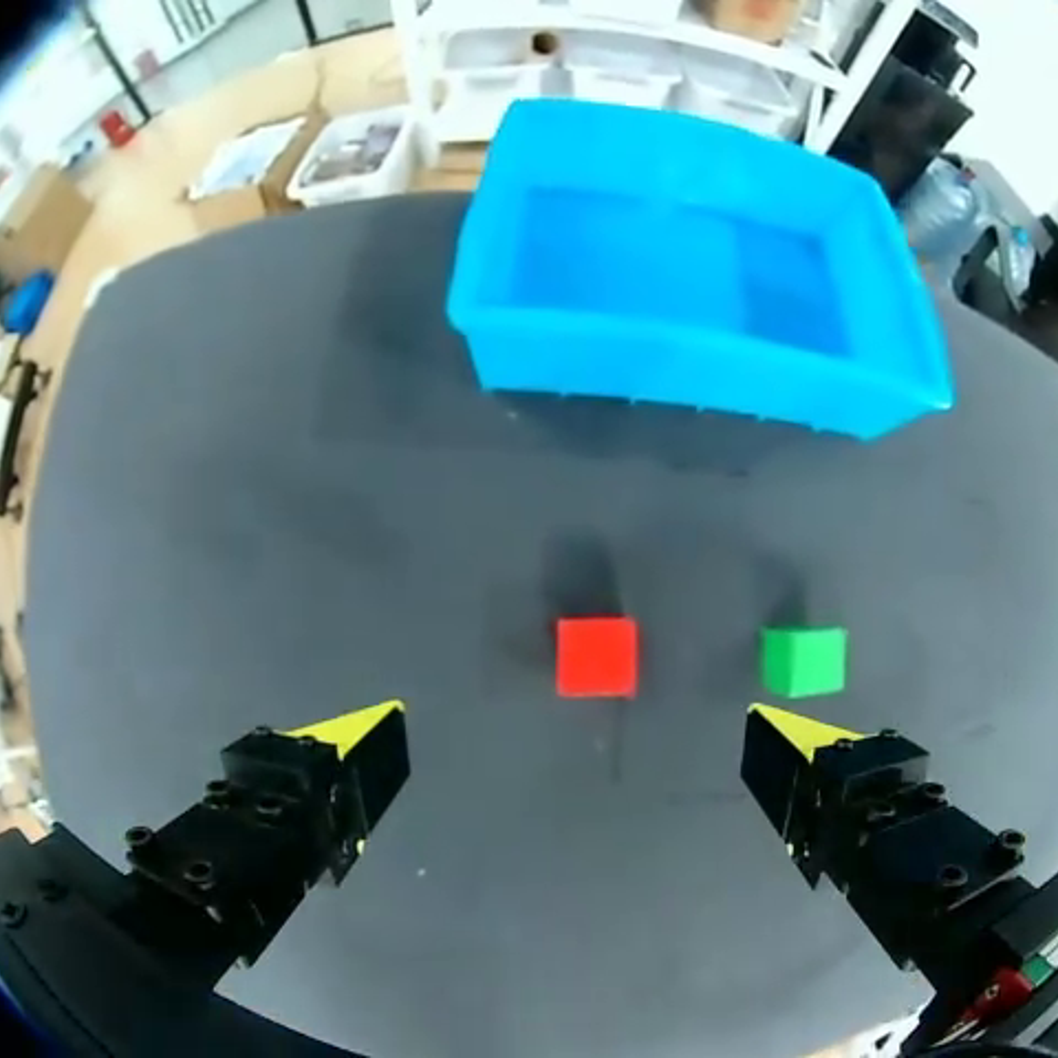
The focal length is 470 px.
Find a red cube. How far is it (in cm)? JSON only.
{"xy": [598, 653], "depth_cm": 17.7}
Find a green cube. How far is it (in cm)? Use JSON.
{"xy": [803, 657], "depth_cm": 18.3}
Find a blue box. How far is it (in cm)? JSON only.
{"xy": [688, 274], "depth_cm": 23.3}
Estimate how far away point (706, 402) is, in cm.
21.4
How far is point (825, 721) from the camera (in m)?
0.21
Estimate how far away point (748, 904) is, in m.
0.19
